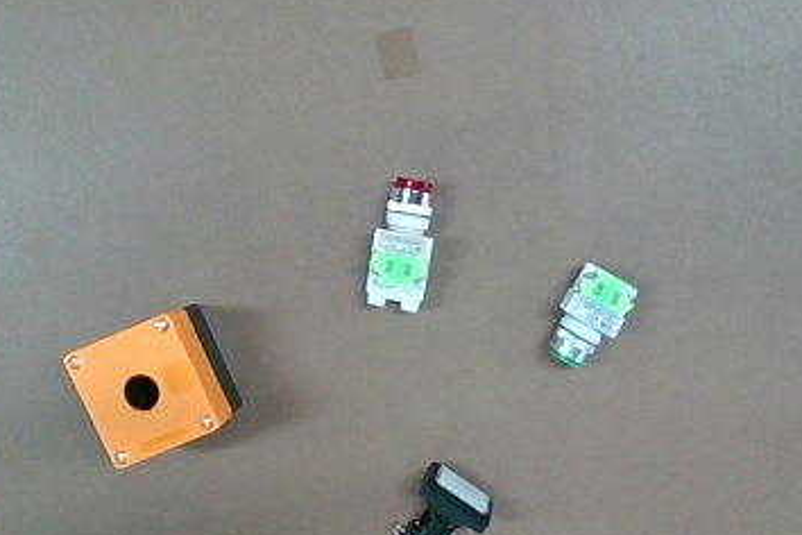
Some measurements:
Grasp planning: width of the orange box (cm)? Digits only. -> 8.5
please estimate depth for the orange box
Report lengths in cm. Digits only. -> 52.6
